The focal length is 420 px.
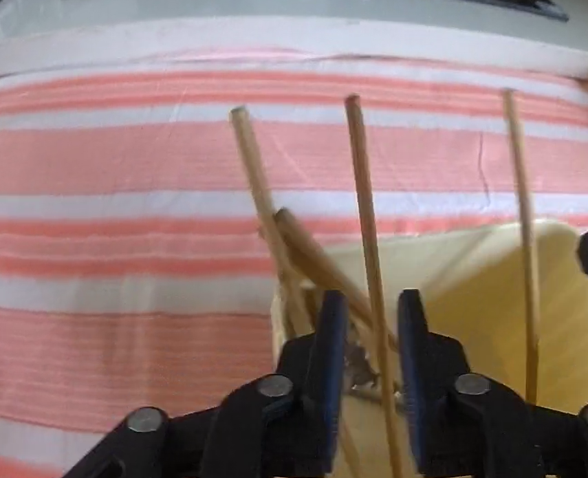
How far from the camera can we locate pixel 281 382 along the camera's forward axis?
83 mm

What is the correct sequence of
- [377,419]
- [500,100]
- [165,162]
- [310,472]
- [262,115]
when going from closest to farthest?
[310,472] → [377,419] → [165,162] → [262,115] → [500,100]

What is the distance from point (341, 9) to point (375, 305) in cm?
38.7

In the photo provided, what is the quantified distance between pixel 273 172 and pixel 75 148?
19.4cm

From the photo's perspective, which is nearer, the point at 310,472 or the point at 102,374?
the point at 310,472

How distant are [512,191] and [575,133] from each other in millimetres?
170

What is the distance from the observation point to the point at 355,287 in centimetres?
17.1

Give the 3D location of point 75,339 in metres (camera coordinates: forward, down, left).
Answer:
(0.263, 0.072, 0.154)

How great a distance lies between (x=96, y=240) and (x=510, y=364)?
0.311m

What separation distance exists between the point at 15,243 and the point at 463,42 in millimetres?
524

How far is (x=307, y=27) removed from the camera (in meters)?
0.422

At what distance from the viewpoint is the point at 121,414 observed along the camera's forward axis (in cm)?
23.9

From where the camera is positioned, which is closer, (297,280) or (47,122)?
(297,280)

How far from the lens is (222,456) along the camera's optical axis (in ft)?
0.211

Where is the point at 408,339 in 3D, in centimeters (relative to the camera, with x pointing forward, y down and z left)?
(9.6, 2.4, -2.6)

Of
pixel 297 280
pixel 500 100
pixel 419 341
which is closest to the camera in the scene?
pixel 419 341

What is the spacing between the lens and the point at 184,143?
0.370 m

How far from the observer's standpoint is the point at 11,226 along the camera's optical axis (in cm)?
30.7

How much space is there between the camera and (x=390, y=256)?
7.07 inches

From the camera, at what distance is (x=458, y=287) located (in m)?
0.210

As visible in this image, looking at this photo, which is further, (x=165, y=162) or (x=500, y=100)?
(x=500, y=100)

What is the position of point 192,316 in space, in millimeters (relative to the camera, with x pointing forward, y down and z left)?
(281, 53, 69)
